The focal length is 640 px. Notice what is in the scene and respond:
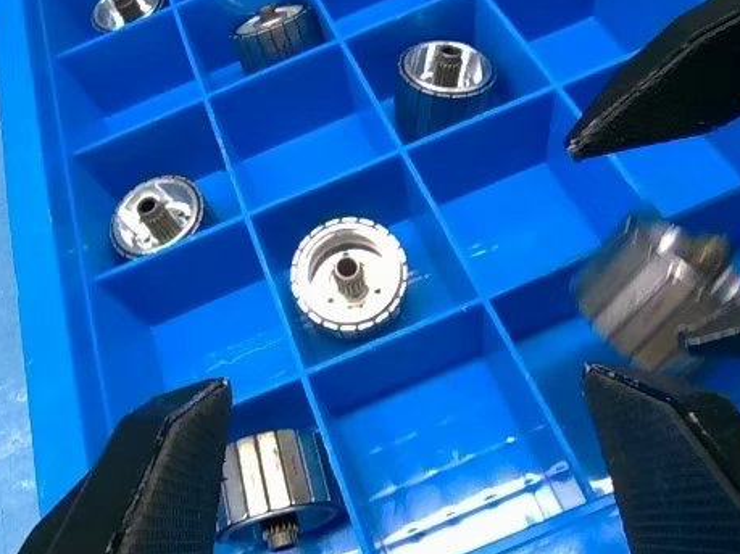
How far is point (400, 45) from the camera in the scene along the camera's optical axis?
0.231 metres

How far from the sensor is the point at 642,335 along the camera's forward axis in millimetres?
134

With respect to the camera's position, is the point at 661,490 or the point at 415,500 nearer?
the point at 661,490

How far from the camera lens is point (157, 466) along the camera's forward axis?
0.235 feet

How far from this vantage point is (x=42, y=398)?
0.477ft

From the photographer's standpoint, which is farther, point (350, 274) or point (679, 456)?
point (350, 274)

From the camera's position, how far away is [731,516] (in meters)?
0.068

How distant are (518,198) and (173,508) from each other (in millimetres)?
169

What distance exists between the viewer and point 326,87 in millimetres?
230

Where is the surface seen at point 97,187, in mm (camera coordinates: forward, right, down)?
(220, -95, -31)

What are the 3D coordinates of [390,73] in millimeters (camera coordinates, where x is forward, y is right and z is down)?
(238, 8, -75)

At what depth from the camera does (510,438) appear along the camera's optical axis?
0.181 m

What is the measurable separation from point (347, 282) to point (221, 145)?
2.72 inches

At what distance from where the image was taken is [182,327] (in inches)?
8.32

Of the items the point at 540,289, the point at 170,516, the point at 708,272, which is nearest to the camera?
the point at 170,516

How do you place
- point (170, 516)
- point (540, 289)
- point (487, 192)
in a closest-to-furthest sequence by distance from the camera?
point (170, 516)
point (540, 289)
point (487, 192)

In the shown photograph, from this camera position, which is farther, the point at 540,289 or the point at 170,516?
the point at 540,289

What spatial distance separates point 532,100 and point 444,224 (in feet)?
0.159

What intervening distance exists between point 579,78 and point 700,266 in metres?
0.086

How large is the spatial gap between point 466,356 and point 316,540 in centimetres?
6.8

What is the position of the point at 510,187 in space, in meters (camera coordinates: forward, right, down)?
(0.219, 0.047, -0.030)

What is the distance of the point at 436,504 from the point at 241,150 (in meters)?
0.144

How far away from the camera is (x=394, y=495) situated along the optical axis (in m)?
0.178
